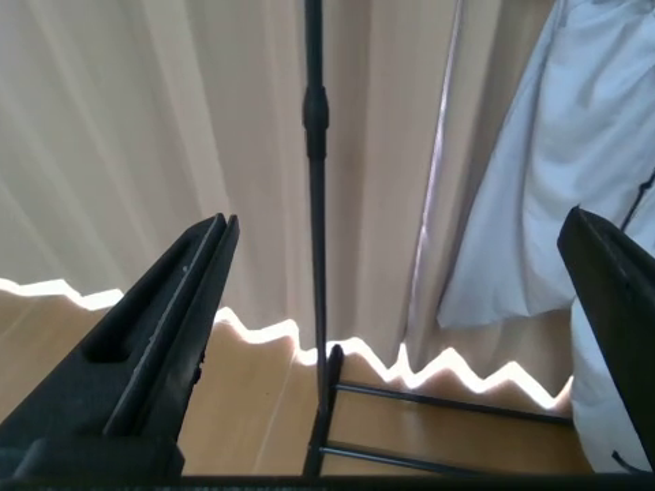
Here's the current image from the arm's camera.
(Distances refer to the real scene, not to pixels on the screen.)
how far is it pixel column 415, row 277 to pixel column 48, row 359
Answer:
Close to 41.2 in.
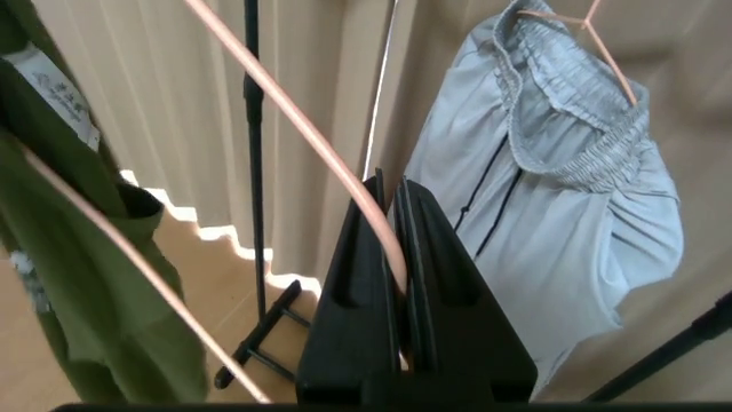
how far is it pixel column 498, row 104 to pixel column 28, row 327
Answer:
Close to 54.1 in.
